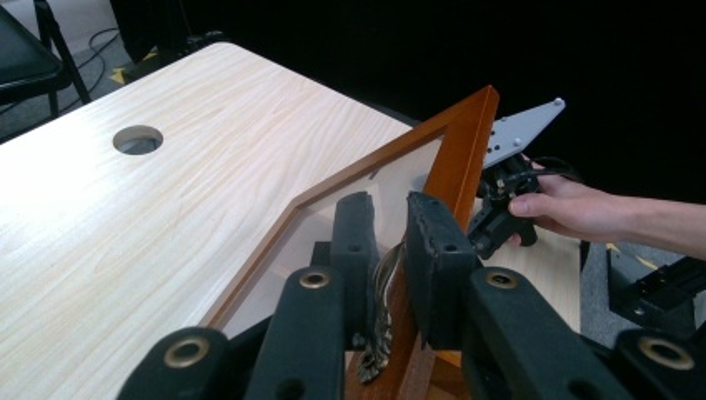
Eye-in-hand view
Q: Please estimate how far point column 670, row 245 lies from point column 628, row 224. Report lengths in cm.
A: 4.8 cm.
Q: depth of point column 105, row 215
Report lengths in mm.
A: 335 mm.
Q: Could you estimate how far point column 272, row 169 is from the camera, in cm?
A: 42.4 cm.
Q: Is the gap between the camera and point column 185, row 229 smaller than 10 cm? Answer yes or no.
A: No.
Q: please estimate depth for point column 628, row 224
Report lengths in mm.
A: 343 mm.
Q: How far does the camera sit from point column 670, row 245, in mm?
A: 346 mm.
